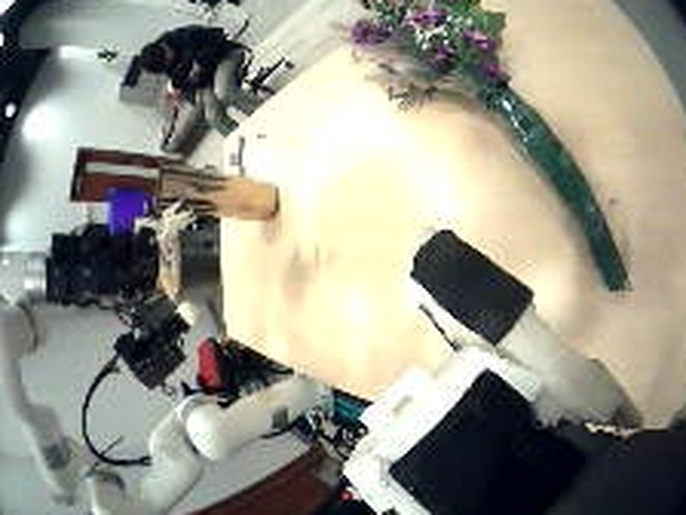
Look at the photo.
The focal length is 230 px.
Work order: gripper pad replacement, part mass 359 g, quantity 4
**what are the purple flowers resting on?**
the light wooden tabletop

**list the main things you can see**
flowers, wooden table, robot arms, black and white gripper, purple object

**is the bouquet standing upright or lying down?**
It's lying down on its side.

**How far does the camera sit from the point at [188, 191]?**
41.5 cm, roughly.

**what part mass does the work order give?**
The part mass is listed as 359 g.

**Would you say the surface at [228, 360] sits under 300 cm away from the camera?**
Yes

